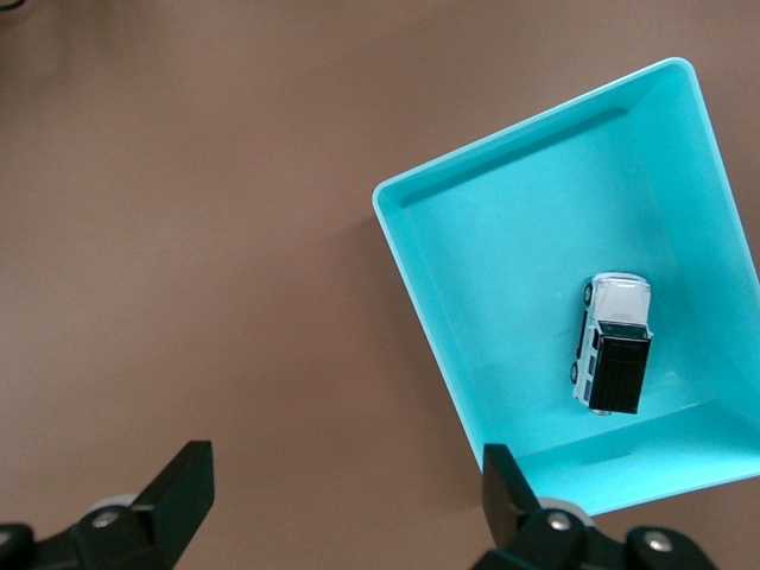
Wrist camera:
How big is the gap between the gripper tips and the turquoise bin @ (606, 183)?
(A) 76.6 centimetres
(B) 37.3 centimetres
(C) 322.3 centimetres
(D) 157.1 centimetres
(B)
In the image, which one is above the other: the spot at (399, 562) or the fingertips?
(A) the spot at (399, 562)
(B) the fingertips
(B)
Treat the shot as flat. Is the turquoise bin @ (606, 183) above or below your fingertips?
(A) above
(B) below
(A)
